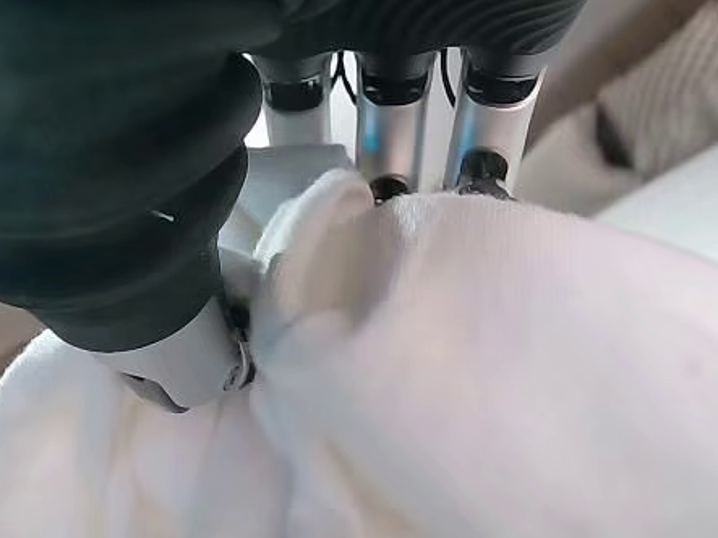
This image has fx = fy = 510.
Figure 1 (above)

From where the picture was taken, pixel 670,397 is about 84 mm away.
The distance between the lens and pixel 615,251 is 92 mm.
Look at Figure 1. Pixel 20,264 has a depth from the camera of 58 mm.
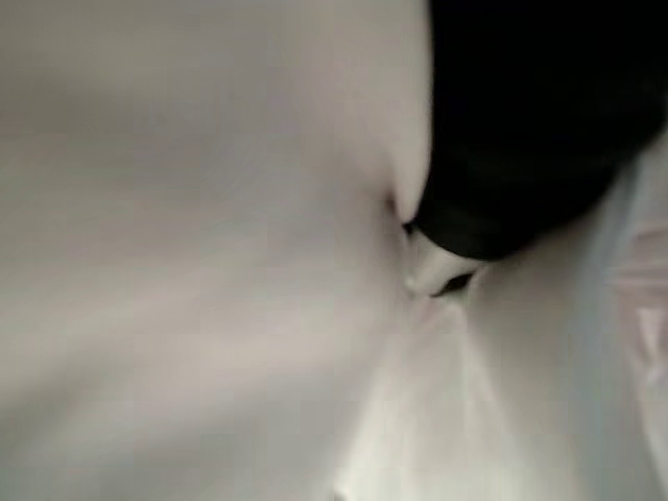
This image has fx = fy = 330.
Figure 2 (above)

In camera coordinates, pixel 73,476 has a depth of 74 mm.
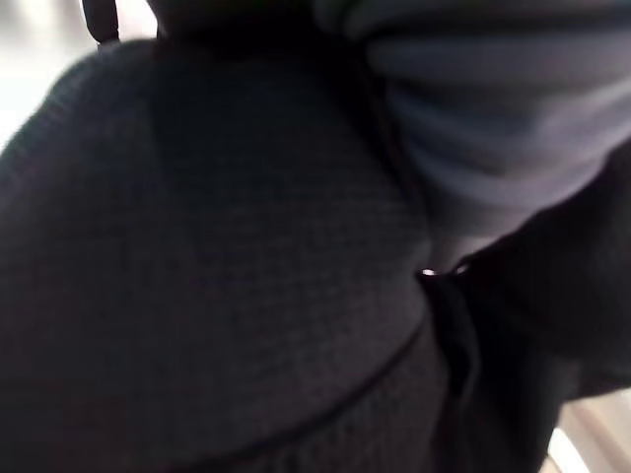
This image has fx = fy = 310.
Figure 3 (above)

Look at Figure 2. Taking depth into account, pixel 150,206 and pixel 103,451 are 59 mm apart.
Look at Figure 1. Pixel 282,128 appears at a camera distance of 134 mm.
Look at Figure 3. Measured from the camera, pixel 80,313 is 50 mm away.
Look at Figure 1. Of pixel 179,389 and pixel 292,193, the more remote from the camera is pixel 292,193.
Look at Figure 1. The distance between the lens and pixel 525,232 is 91 mm.
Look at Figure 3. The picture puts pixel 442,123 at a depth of 59 mm.
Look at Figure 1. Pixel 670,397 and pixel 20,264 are 95 mm apart.
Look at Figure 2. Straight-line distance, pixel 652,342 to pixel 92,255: 117 mm.
